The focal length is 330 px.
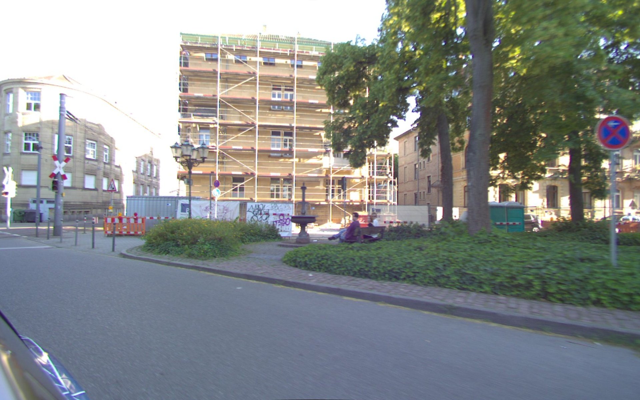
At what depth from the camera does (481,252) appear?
6.91 m

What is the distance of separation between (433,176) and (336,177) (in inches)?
758

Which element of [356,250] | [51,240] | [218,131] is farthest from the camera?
[218,131]

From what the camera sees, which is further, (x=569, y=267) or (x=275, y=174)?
(x=275, y=174)

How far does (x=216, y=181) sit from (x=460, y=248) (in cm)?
2199

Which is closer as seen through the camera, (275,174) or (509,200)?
(275,174)

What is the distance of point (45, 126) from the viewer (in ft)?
125

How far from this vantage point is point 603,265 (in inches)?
218

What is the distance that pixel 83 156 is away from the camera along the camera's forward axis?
40.7m

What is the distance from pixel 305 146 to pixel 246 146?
5019 millimetres

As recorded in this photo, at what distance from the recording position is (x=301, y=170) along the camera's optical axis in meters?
28.8

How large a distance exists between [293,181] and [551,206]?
25558 millimetres

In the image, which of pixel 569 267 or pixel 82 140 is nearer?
pixel 569 267

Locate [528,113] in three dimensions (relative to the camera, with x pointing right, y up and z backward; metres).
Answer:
(8.88, 3.45, -13.86)

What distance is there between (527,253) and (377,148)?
8429 mm

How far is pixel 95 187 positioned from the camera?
42757mm

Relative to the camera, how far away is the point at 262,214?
59.4 feet

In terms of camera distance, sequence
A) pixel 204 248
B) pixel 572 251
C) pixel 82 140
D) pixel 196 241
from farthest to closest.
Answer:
pixel 82 140
pixel 196 241
pixel 204 248
pixel 572 251

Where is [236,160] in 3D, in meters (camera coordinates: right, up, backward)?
(-6.67, 3.15, -28.07)

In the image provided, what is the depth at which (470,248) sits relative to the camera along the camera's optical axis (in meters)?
7.16

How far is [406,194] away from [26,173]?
4824 cm

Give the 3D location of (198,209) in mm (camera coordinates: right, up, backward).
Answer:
(-6270, -547, -17871)

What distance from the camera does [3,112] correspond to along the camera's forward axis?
3882cm
